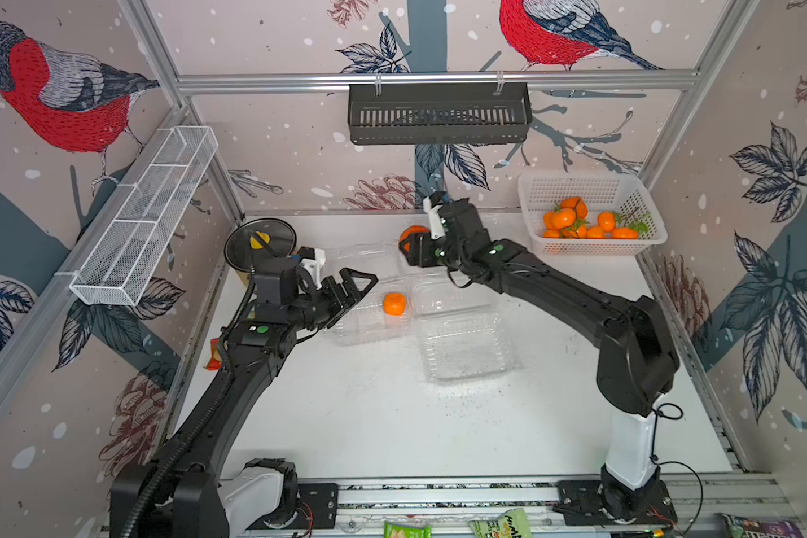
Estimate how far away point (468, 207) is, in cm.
68.6
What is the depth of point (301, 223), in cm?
126.7
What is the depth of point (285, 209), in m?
1.263
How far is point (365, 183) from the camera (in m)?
1.207
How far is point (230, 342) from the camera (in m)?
0.572
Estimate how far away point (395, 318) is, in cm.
98.6
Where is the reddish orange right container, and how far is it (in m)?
(578, 204), 1.143 m
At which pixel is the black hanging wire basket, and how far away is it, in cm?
(487, 112), 95.6 cm
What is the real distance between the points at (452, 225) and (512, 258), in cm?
11.6
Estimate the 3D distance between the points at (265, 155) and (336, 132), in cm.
21.0
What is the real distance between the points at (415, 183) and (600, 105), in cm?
52.4
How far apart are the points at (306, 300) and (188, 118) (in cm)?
60.6
